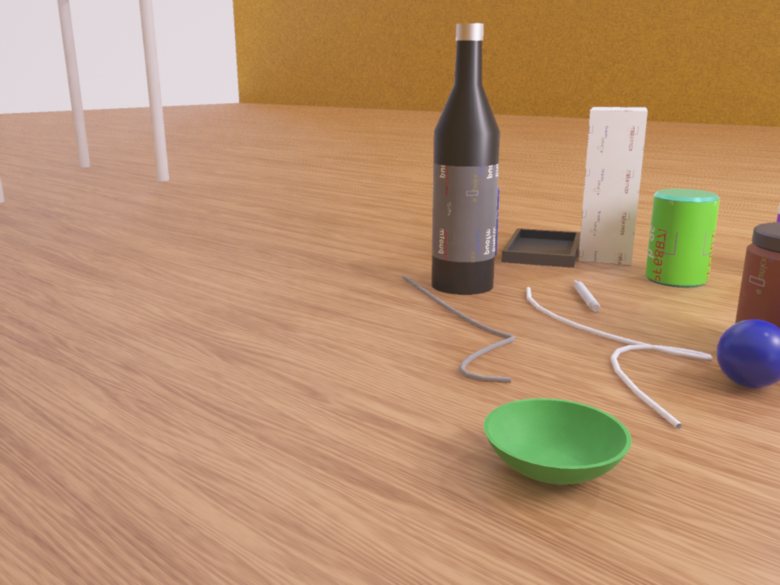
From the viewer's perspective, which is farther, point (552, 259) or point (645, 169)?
point (645, 169)

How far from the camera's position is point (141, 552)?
1.292 ft

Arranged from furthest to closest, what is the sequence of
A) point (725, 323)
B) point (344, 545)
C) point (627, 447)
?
point (725, 323), point (627, 447), point (344, 545)

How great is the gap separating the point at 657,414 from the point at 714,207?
1.279 ft

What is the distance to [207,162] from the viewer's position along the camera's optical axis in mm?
2019

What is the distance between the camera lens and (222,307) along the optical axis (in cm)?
79.6

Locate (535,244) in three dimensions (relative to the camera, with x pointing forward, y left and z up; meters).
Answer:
(1.066, -0.219, 0.072)

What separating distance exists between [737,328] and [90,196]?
4.304 feet

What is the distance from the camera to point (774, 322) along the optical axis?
626 millimetres

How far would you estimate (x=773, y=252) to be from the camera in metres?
0.619

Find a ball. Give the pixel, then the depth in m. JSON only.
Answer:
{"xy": [751, 353], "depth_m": 0.566}

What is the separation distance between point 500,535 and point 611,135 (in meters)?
0.656

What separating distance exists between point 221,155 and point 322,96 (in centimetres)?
293.8

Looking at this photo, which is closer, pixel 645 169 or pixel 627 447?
pixel 627 447

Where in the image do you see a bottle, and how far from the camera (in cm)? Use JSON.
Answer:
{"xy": [465, 177], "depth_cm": 79.7}

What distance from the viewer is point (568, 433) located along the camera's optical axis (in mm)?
502

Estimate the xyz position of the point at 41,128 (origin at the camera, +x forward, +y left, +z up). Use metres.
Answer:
(3.186, 1.559, 0.733)

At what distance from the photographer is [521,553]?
392mm

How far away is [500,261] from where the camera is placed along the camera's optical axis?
3.229ft
